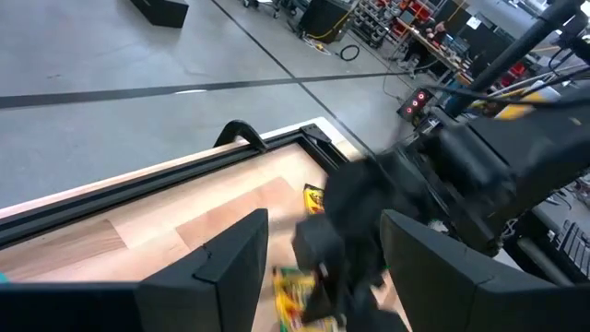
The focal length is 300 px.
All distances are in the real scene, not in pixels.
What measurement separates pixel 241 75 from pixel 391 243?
2679mm

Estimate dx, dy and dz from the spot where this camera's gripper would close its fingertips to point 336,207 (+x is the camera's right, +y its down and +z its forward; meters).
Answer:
(0.023, 0.014, 0.141)

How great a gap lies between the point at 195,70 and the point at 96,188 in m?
2.162

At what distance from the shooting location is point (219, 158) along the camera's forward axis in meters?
0.461

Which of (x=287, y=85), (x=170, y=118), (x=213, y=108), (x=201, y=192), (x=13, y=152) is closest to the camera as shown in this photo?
(x=201, y=192)

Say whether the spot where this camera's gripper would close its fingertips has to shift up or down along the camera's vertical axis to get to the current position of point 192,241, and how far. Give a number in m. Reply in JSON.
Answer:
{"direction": "down", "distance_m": 0.068}

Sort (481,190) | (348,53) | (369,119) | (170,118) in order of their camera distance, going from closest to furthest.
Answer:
1. (481,190)
2. (170,118)
3. (369,119)
4. (348,53)

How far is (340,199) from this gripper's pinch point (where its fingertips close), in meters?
0.143

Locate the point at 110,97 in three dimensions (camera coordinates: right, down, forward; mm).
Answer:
(-1034, -395, 1632)

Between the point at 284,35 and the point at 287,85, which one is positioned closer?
the point at 287,85

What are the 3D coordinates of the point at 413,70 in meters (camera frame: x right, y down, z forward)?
(2.056, -1.745, 5.277)

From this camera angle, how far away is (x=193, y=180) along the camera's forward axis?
1.388 ft

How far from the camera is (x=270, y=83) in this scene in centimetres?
276.6

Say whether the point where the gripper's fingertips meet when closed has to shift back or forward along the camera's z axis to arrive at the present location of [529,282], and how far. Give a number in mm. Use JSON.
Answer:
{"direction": "back", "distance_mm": 52}

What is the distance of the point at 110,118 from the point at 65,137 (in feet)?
0.811

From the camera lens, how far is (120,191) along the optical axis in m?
0.342

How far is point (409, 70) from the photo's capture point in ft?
17.389

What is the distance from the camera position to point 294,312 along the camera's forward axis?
1.194 ft

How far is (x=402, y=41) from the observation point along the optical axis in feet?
17.497

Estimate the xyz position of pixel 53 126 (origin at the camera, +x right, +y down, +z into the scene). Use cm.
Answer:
(-110.7, -19.0, 133.5)

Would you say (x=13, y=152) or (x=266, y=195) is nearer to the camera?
(x=266, y=195)

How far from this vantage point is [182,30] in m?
2.567

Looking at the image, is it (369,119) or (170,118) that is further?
(369,119)

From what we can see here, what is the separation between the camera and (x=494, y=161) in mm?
251

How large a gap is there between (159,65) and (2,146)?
44.33 inches

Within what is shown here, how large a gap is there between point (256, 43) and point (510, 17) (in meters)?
3.650

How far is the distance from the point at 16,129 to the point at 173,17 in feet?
5.440
